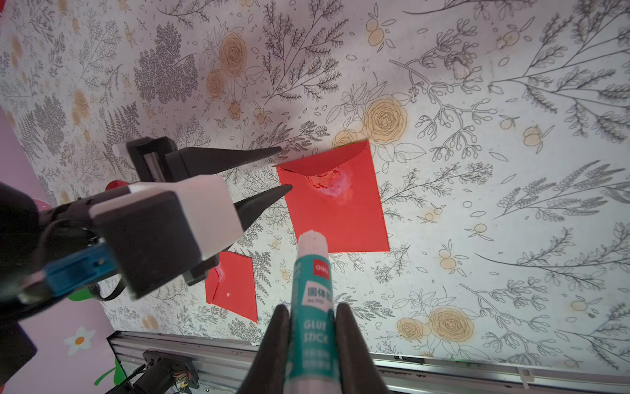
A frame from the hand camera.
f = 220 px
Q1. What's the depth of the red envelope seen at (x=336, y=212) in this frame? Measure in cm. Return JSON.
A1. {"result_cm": 24.2}

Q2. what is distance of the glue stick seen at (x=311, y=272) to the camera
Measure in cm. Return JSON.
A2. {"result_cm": 8.8}

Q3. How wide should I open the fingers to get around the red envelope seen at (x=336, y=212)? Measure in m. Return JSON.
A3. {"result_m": 0.107}

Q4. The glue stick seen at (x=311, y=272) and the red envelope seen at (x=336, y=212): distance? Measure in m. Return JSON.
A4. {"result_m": 0.157}

